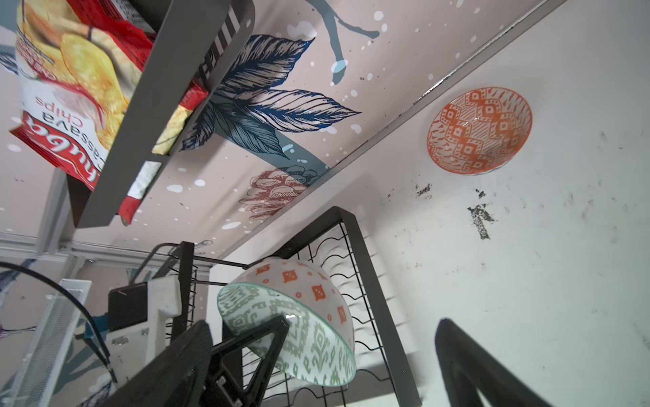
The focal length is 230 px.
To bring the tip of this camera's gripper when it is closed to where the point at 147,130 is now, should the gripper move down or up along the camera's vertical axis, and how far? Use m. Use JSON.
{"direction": "up", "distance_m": 0.120}

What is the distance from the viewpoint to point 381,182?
0.45m

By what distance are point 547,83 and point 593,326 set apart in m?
0.28

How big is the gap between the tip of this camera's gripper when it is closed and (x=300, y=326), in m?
0.14

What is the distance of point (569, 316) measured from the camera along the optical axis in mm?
238

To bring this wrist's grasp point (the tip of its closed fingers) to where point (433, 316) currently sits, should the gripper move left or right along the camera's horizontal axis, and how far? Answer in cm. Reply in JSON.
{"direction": "right", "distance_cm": 15.5}

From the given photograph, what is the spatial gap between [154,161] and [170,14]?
0.17 metres

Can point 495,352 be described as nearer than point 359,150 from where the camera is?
Yes

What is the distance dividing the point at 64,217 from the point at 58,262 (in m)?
0.22

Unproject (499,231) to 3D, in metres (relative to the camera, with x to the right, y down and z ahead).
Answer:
(0.229, 0.038, 0.297)

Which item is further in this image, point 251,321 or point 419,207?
point 419,207

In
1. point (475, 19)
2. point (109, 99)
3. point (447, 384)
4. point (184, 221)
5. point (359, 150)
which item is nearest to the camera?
point (447, 384)

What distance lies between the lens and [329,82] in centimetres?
41.7

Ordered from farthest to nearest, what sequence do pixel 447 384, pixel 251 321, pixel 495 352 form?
pixel 495 352
pixel 251 321
pixel 447 384

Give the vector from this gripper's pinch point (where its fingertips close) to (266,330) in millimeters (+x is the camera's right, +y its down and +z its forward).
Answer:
(-52, 62, 117)

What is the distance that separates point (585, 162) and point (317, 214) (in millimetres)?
427

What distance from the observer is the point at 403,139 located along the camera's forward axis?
43.9cm

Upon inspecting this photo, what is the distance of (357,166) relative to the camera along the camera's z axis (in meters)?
0.50

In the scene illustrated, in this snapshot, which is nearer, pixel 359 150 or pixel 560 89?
pixel 560 89

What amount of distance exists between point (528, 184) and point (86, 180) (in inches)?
23.40

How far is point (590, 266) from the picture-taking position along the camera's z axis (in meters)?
0.24

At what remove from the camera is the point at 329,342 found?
0.656 feet

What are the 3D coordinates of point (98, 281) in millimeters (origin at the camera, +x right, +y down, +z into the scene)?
(-646, 216, 652)

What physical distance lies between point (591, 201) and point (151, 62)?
45.3 centimetres

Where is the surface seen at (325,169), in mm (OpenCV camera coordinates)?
(4, -75, 587)

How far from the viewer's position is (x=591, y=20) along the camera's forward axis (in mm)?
294

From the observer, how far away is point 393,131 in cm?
45.9
